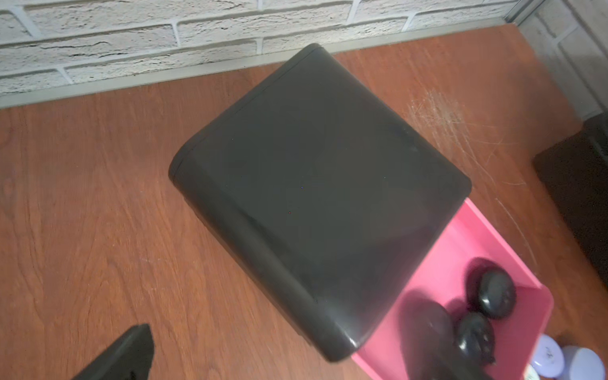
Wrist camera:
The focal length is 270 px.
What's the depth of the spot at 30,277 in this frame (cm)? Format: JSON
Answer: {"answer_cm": 31.2}
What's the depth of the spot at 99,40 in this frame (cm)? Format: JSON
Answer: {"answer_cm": 36.6}
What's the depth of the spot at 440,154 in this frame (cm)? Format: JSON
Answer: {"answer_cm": 25.6}
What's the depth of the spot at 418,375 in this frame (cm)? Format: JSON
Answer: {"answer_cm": 9.3}
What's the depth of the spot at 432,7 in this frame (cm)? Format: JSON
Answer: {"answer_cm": 55.1}
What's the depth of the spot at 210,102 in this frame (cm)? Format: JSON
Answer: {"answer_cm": 42.5}
